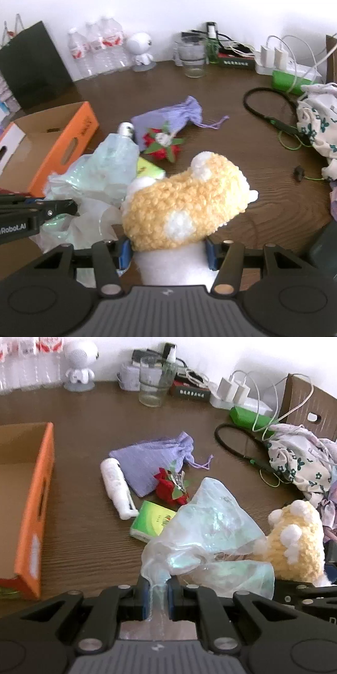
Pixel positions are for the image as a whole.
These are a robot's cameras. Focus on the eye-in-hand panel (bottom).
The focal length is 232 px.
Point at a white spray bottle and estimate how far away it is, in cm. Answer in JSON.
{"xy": [117, 485], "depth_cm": 29.8}
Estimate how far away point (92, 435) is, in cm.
39.3
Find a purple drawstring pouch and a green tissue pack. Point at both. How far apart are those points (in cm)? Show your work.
Purple drawstring pouch: at (151, 458), depth ≈ 34.1 cm
Green tissue pack: at (153, 521), depth ≈ 28.3 cm
Offset across the image ≈ 9.5 cm
Depth offset = 34.1 - 28.3 = 5.8 cm
Straight-line distance = √(offset across the image² + depth offset²) = √(9.5² + 5.8²) = 11.1 cm
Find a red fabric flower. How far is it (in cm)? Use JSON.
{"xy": [171, 487], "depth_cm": 29.9}
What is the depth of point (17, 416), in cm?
39.7
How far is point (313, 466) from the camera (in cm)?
38.6
